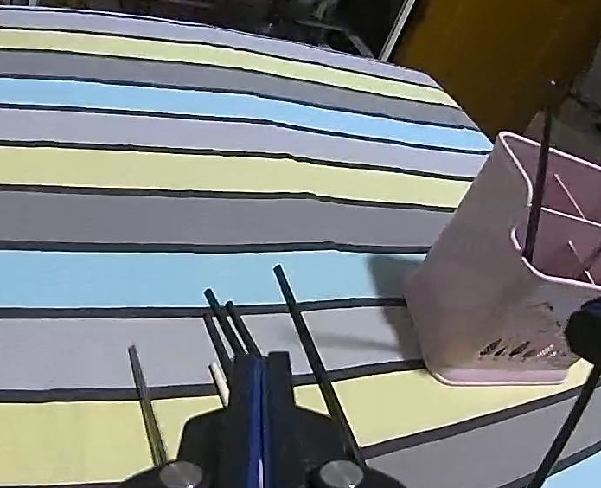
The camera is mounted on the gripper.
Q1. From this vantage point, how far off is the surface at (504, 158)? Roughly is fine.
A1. 30 centimetres

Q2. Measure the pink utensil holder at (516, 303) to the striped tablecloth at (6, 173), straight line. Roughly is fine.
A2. 34 centimetres

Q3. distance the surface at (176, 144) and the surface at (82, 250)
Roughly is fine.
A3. 14 centimetres

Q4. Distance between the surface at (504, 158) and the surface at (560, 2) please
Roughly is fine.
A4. 177 centimetres

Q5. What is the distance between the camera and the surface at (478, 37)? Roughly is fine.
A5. 164 centimetres

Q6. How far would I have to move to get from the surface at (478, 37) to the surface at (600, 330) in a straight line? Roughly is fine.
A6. 172 centimetres

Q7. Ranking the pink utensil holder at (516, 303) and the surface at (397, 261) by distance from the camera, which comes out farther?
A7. the surface at (397, 261)

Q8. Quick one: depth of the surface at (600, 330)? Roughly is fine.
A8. 17 centimetres

